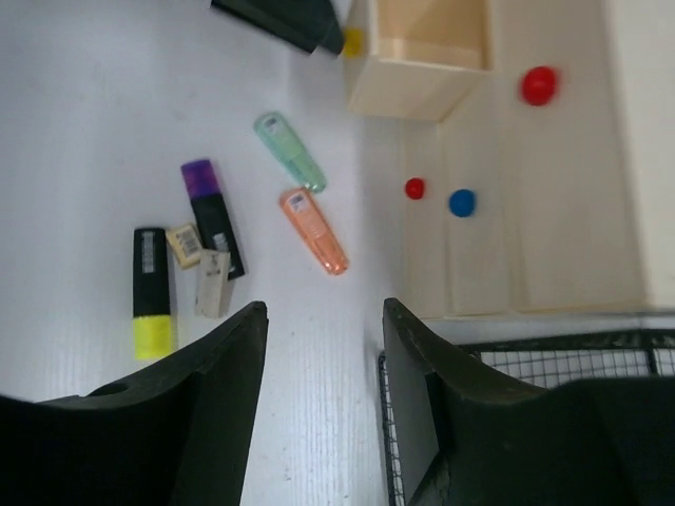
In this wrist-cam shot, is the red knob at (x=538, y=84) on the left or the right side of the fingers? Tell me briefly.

For the red knob at (x=538, y=84), it's right.

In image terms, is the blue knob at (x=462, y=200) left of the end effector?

No

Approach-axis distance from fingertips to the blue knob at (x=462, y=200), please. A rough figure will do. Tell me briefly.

12 centimetres in the pointing direction.

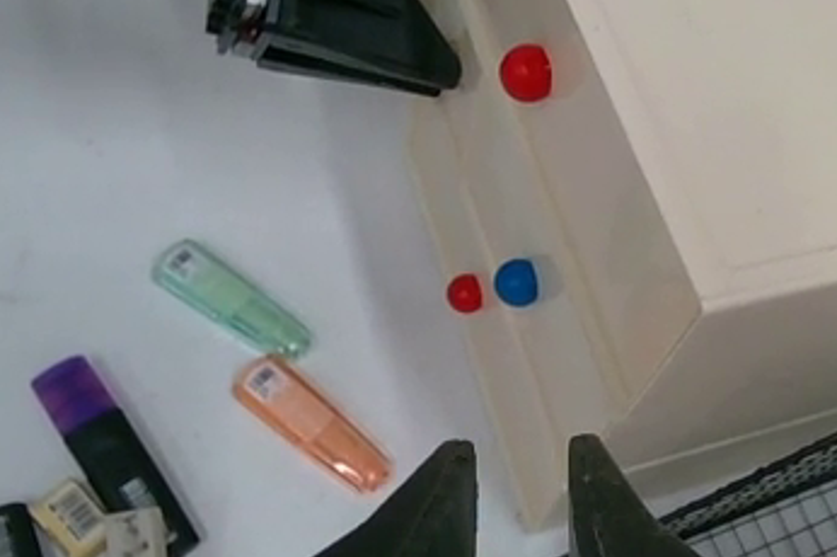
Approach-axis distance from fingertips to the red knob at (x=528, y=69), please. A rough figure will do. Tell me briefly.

18 centimetres in the pointing direction.

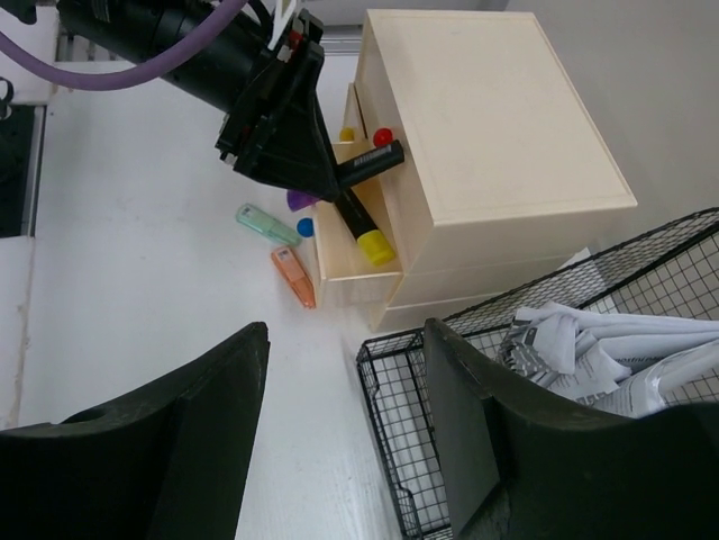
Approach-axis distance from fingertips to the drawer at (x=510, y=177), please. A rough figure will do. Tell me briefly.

19 centimetres in the pointing direction.

